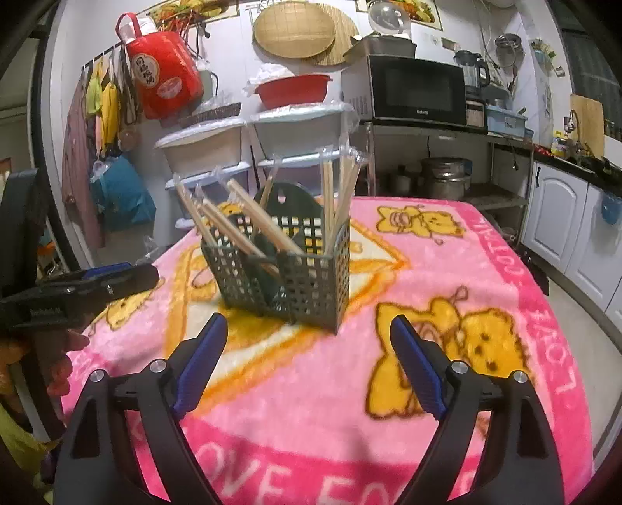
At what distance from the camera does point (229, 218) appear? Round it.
approx. 13 inches
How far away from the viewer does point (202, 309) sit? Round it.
approx. 13 inches
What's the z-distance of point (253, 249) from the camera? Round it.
approx. 10 inches
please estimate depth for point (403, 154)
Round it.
approx. 45 inches
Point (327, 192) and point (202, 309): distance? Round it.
approx. 10 inches
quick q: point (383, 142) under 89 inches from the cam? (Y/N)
Y
